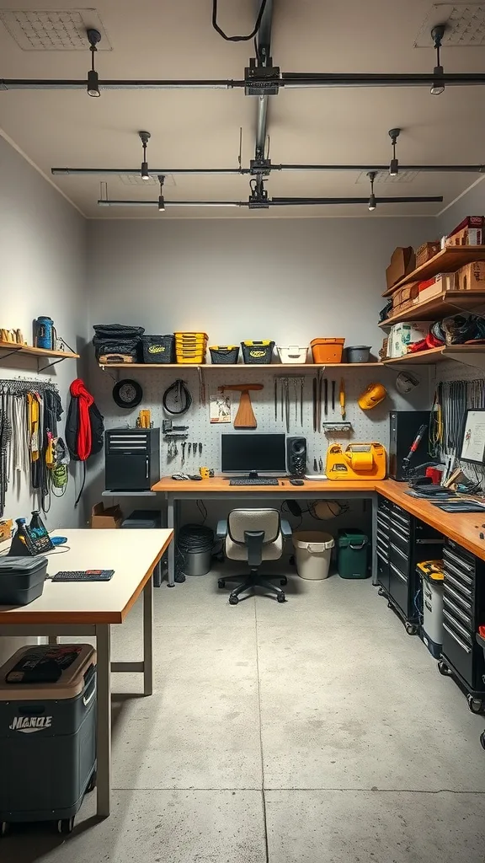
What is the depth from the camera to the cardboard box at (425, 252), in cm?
368.5
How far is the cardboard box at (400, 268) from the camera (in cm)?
421.9
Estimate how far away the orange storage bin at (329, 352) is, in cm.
456.6
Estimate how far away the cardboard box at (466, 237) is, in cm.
300.0
